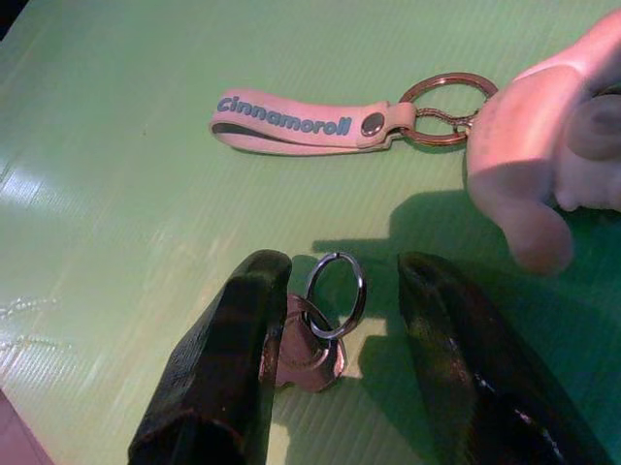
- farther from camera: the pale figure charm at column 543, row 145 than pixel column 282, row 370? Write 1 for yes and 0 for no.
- 0
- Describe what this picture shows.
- Two dark gripper fingers reach toward a small key on a metal ring on a green surface, with a pale Cinnamoroll strap keychain and a figure charm lying behind it.
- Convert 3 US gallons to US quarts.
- 3 US gallons equals 12 US quarts.
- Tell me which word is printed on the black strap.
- The strap is pale pink; it says "cinnamoroll".
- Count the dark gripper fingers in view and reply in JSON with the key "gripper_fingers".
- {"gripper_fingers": 2}
